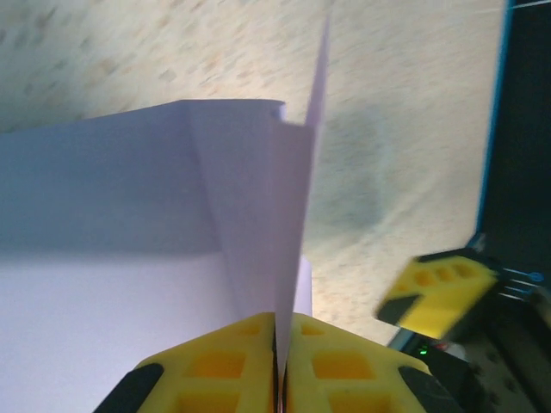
Input: Please determine how far apart the paper plane @ column 172, row 215 and the spot at column 139, row 62 are.
(A) 6.0 centimeters (B) 12.7 centimeters
Output: A
Input: How far away from the viewer does the paper plane @ column 172, row 215 sit?
(A) 14.0 centimeters (B) 8.3 centimeters (C) 23.6 centimeters
Output: A
Input: How much distance separates the camera from the spot at column 196, row 21?
(A) 26.2 centimeters (B) 13.4 centimeters
Output: B
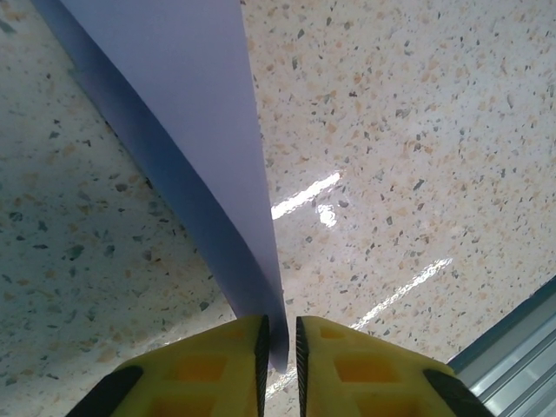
Input: Please determine how far apart the spot at column 278, row 40 and the paper @ column 191, row 113 are.
(A) 3.3 centimeters (B) 2.3 centimeters
Output: A
Input: How far away from the viewer does the paper @ column 191, row 113 sit?
(A) 8.5 centimeters (B) 13.9 centimeters
Output: A
Input: How much distance separates the camera from the spot at column 278, row 40?
(A) 3.8 centimeters (B) 9.4 centimeters (C) 5.9 centimeters
Output: B
